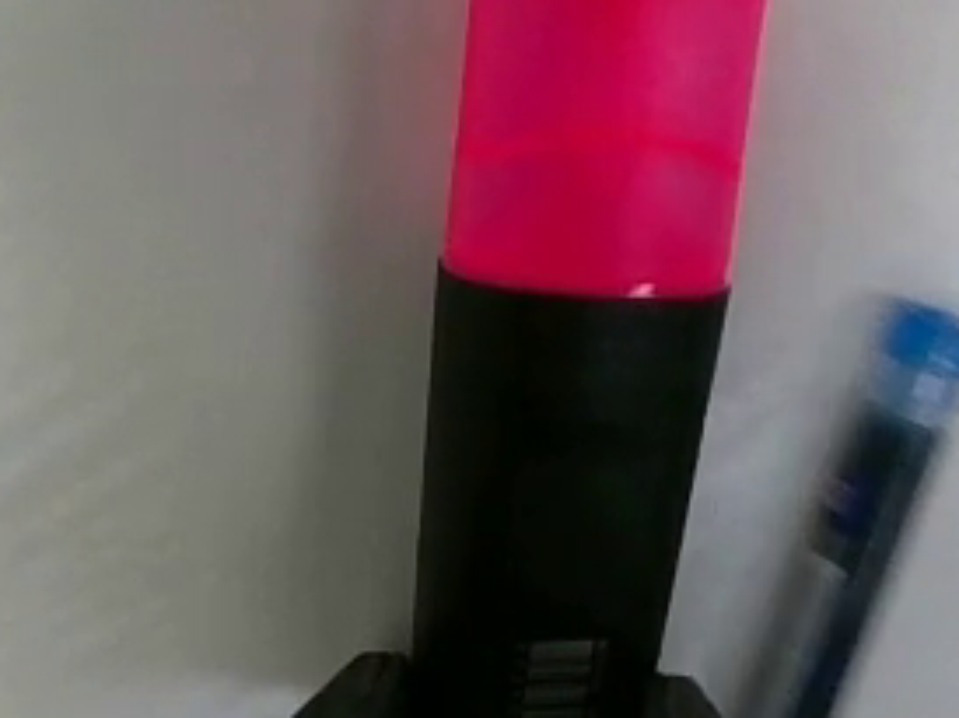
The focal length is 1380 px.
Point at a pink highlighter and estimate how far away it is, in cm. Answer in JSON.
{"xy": [614, 8], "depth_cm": 11.1}
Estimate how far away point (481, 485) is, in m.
0.129
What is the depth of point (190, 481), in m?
0.139
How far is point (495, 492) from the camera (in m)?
0.129
